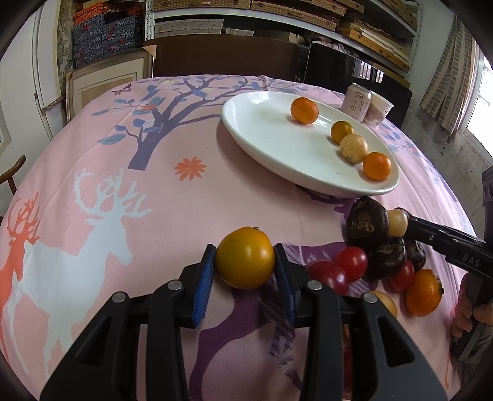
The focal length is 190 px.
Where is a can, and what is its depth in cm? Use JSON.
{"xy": [356, 102], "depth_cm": 33.5}
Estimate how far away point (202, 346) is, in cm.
8.9
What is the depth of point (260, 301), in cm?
11.4
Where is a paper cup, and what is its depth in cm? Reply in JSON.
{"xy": [380, 106], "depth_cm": 32.4}
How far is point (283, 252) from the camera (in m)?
0.11
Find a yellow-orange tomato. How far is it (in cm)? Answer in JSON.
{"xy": [243, 262], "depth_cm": 9.8}
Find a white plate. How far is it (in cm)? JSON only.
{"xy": [300, 153], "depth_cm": 21.7}
